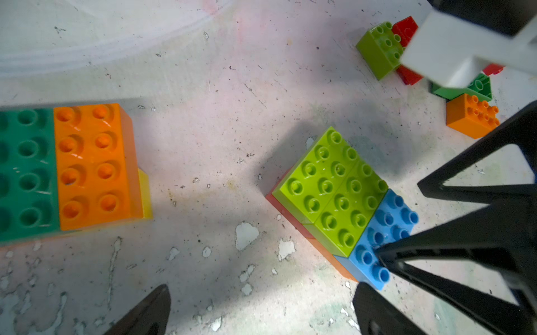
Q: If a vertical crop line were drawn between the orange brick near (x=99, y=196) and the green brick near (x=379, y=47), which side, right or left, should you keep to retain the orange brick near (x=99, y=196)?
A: left
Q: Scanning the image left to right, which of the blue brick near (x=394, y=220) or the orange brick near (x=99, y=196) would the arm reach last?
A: the blue brick
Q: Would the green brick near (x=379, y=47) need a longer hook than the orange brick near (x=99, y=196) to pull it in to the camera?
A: yes
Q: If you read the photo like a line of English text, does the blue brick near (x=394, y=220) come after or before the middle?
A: after
